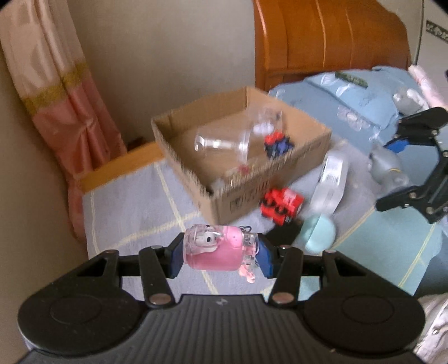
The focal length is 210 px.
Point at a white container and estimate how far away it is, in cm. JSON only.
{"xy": [329, 192], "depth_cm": 26.6}
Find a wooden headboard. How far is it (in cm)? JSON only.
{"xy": [302, 38], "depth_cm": 71.6}
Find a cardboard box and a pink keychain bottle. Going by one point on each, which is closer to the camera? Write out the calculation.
Cardboard box: pixel (175, 129), depth: about 42.9 cm
Pink keychain bottle: pixel (210, 247), depth: about 12.7 cm
Depths: 12.7 < 42.9
Closer: pink keychain bottle
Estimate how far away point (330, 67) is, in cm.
86.3
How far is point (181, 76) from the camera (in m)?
0.837
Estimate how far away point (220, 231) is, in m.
0.134
